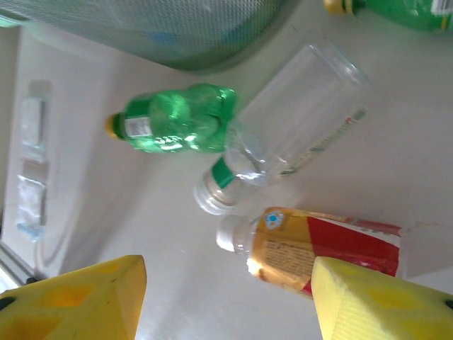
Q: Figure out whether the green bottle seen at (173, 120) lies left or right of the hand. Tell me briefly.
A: Going by the photo, left.
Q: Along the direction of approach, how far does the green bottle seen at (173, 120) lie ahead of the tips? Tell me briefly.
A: Roughly 168 millimeters.
